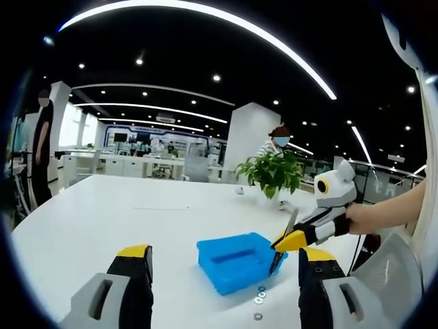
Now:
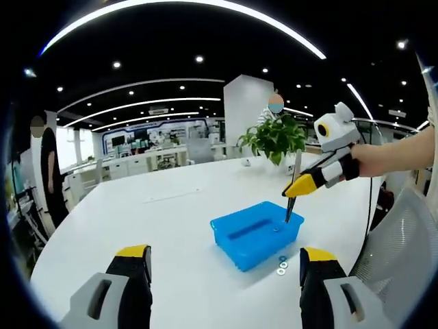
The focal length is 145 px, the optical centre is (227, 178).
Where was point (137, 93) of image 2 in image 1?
[150, 96]
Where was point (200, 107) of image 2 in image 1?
[206, 126]
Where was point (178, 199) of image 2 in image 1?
[167, 213]
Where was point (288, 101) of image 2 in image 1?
[291, 136]
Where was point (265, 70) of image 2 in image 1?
[275, 102]
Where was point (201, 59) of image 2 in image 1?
[218, 78]
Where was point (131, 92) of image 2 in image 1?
[145, 93]
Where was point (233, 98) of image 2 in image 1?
[239, 123]
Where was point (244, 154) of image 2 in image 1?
[239, 181]
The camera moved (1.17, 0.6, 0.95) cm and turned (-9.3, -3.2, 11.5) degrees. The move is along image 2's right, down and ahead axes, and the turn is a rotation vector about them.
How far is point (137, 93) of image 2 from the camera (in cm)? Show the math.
Match in image 1: (150, 96)
Lens distortion: too large to triangulate
Depth by eye ≈ 307.3 cm
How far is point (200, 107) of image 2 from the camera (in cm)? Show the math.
Match in image 1: (206, 126)
Lens distortion: too large to triangulate
Depth by eye ≈ 468.0 cm
